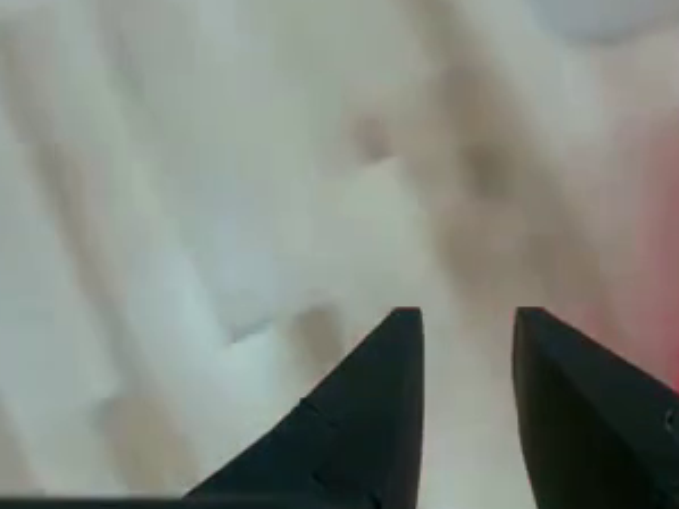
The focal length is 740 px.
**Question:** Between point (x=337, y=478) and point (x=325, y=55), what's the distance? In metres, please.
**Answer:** Just about 0.260 metres.

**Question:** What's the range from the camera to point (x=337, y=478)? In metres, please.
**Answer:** Somewhere near 0.062 metres.

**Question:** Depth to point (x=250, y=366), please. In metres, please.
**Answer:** 0.297 metres from the camera.

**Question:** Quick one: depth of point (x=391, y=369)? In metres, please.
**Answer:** The camera is 0.084 metres from point (x=391, y=369).

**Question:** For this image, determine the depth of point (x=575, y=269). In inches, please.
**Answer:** Roughly 11.5 inches.

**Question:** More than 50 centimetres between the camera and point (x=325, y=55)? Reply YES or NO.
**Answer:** NO

